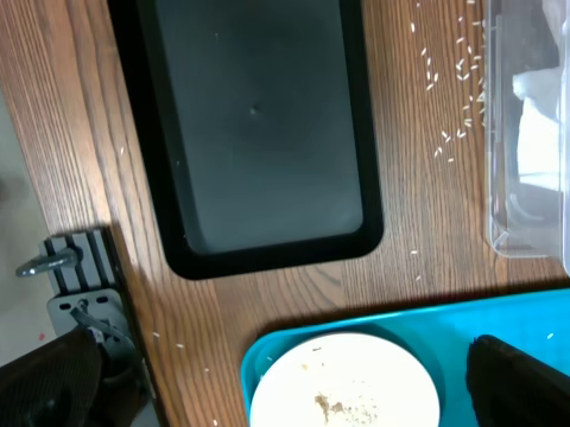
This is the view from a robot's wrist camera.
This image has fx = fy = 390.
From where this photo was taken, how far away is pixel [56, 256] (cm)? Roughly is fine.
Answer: About 34 centimetres
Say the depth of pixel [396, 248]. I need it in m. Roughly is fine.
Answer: About 0.37 metres
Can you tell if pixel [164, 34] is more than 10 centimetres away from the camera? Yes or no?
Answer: Yes
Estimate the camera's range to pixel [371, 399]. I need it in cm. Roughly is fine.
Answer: About 39 centimetres
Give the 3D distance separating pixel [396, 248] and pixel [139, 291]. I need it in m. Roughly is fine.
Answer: About 0.25 metres
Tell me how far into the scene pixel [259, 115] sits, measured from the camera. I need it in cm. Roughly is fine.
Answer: About 34 centimetres
